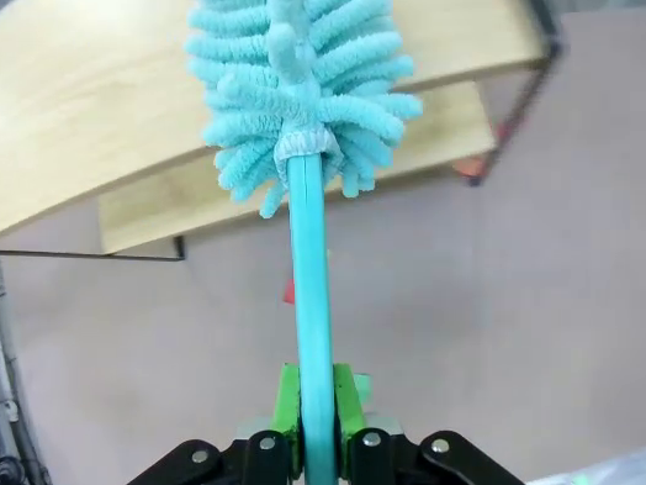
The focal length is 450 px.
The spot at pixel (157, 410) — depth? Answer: Approx. 63.0 centimeters
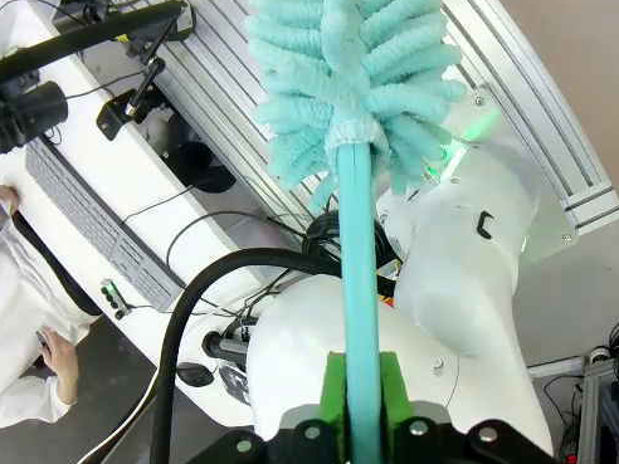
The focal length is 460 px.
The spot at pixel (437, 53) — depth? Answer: Approx. 13.0 centimeters
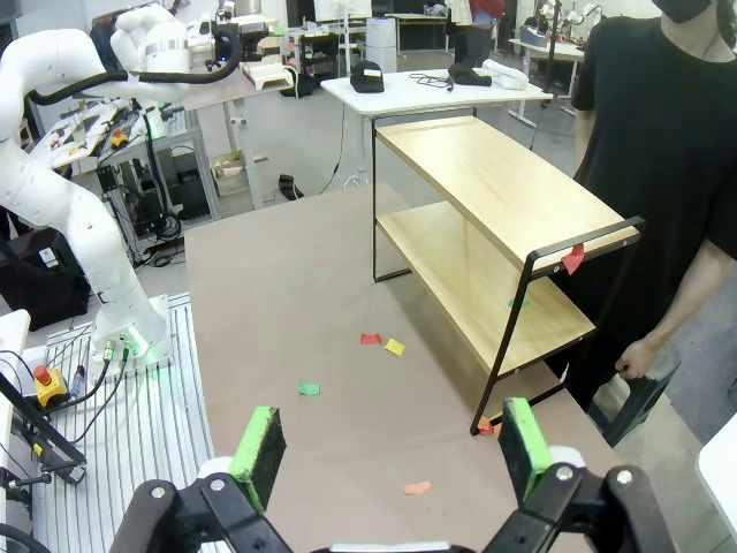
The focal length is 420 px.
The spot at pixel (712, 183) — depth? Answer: Approx. 45.3 centimeters
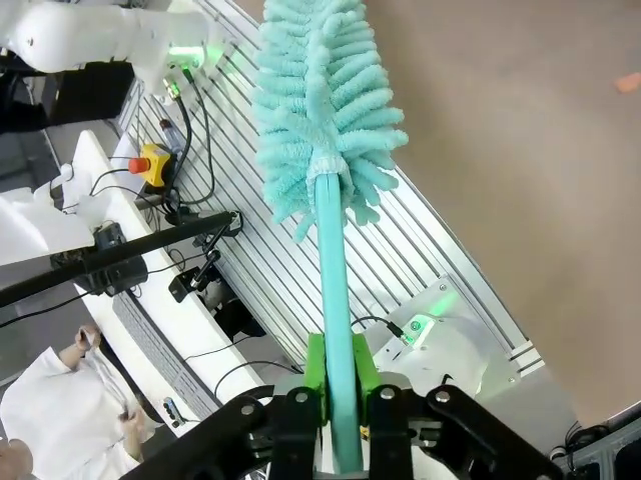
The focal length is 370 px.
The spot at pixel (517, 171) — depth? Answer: Approx. 33.5 centimeters
